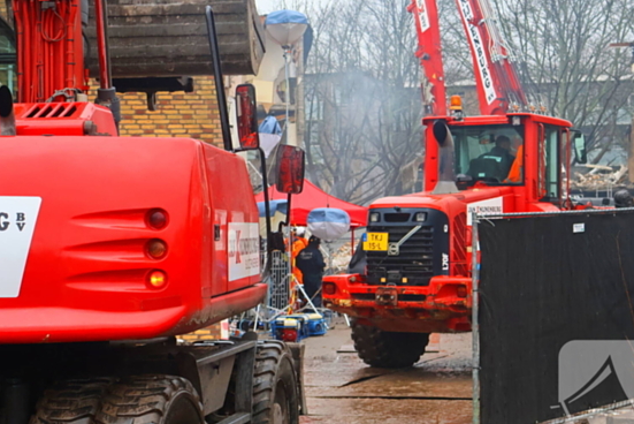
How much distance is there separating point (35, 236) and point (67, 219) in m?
0.14

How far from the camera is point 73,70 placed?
544cm

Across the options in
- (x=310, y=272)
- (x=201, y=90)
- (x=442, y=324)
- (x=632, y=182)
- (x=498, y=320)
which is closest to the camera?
(x=498, y=320)

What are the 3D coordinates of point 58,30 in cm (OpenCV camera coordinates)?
(-138, -97, 548)

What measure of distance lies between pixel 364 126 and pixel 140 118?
33.2 meters

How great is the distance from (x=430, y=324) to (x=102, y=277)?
27.5 ft

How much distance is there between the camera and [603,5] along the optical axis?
40266mm

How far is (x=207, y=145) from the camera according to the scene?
479 cm

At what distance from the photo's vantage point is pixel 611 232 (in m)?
8.65

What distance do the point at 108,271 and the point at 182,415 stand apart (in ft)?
2.86

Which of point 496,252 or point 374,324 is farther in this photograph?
point 374,324

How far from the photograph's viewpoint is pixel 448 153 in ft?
42.8

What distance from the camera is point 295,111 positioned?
137ft

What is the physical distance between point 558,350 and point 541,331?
293 millimetres

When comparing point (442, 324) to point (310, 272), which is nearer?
point (442, 324)

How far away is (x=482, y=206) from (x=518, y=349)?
529cm

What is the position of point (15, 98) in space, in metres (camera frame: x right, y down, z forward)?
(-1.67, -0.63, 5.72)

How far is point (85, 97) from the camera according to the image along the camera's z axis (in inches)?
212

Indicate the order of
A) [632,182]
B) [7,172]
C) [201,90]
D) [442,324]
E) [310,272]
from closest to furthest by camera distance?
[7,172], [442,324], [201,90], [310,272], [632,182]

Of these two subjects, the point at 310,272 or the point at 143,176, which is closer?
the point at 143,176

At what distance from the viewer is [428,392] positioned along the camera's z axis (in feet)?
37.3

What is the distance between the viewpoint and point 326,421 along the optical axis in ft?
31.9

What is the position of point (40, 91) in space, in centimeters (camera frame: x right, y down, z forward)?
(-146, -64, 544)
